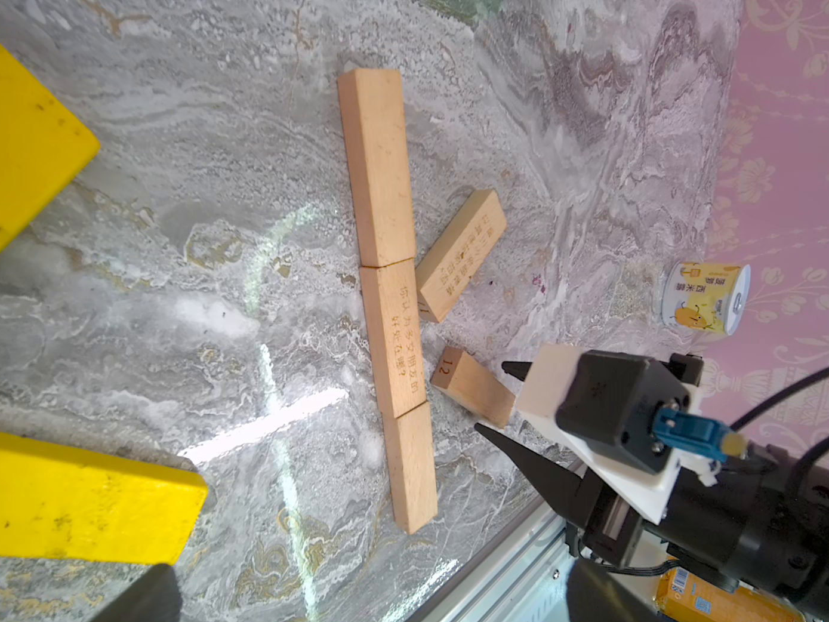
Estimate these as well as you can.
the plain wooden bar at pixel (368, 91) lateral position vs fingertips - Left: 2 mm
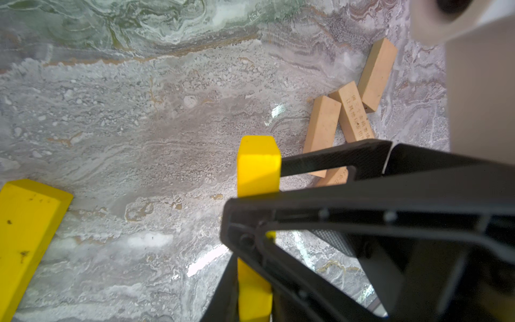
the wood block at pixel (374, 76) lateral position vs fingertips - Right: 132 mm
